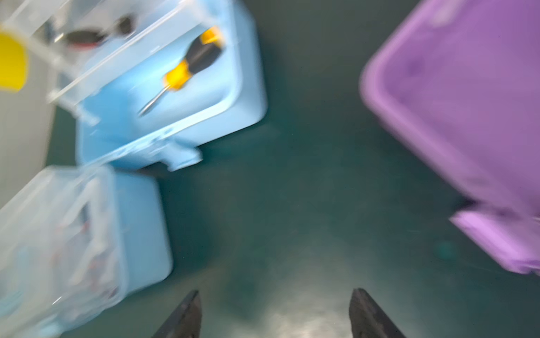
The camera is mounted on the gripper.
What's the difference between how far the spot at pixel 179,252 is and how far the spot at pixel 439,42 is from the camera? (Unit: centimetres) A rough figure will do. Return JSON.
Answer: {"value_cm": 11}
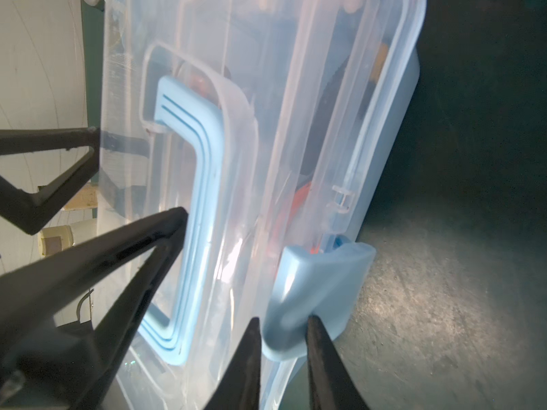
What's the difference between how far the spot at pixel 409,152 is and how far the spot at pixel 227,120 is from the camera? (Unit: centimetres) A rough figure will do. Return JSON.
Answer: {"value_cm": 7}
